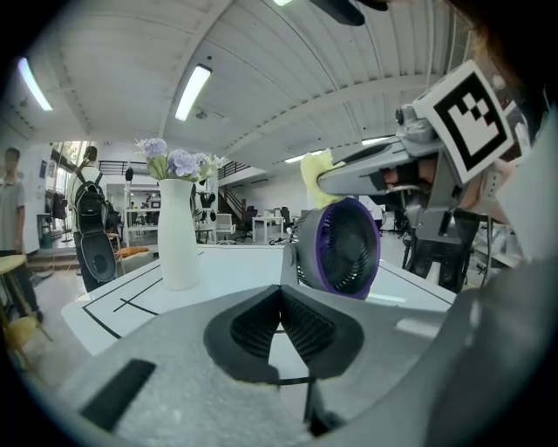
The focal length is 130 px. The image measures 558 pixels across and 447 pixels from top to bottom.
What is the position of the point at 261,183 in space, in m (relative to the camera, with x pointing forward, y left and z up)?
(5.042, 0.710, 1.400)

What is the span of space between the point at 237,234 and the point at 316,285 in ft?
13.87

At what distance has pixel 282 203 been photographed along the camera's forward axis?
4.89 meters

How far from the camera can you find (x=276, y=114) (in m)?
2.21

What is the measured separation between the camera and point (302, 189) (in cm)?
466.9

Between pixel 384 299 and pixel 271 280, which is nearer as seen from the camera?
pixel 384 299

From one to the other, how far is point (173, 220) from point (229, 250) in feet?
1.13

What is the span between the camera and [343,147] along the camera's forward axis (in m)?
3.42

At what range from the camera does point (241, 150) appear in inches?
144.47

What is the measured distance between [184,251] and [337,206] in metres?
0.31

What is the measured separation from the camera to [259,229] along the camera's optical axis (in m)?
4.01

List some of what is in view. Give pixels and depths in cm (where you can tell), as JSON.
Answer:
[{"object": "white vase", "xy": [177, 231], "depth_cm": 23.8}, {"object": "black speaker", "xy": [93, 241]}, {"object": "small grey fan", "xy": [341, 246], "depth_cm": 18.4}]

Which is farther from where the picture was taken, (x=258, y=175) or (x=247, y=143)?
(x=258, y=175)

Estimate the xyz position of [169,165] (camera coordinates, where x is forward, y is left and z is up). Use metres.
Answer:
(0.207, 0.219, 0.108)

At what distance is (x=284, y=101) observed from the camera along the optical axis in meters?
1.85

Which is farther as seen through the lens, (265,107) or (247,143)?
(247,143)

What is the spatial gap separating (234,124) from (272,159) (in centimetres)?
211.5

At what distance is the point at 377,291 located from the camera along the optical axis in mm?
229
